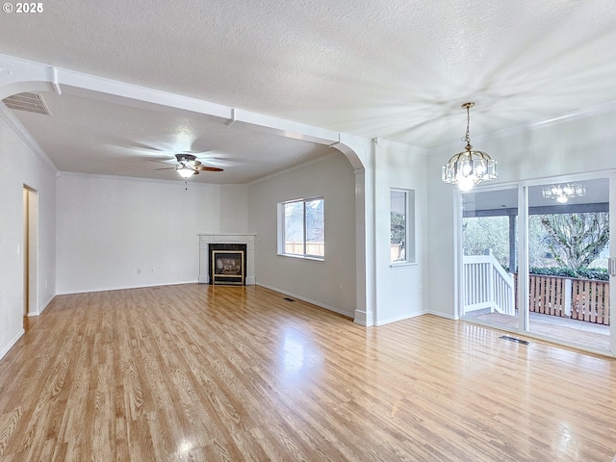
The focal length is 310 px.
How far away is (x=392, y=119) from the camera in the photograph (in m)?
3.74

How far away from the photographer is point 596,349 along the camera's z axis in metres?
3.48

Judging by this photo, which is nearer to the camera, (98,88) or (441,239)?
(98,88)

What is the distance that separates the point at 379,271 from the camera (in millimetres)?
4605

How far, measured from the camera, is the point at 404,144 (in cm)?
485

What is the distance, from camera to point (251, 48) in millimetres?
2270

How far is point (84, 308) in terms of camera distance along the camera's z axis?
5504 millimetres

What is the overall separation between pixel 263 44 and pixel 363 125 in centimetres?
201

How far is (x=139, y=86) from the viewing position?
281 cm

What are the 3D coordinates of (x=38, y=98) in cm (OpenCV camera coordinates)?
(-261, -128, 303)

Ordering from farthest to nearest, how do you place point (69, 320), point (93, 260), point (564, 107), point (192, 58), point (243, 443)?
point (93, 260) → point (69, 320) → point (564, 107) → point (192, 58) → point (243, 443)

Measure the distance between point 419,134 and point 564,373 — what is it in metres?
3.15

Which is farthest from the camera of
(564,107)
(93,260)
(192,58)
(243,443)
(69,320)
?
(93,260)

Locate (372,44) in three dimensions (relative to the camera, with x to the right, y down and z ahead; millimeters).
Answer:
(463, -1326, 2227)

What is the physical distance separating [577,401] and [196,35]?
3.95 metres

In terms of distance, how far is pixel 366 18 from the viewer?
196cm

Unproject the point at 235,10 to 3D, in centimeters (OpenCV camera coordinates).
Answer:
(-44, -132, 188)

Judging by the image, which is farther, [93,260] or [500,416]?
[93,260]

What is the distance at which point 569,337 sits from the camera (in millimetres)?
3742

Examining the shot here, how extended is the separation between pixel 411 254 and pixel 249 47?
12.9ft

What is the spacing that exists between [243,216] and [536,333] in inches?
273

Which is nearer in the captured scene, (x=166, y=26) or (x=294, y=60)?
(x=166, y=26)

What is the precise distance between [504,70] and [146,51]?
9.28 feet
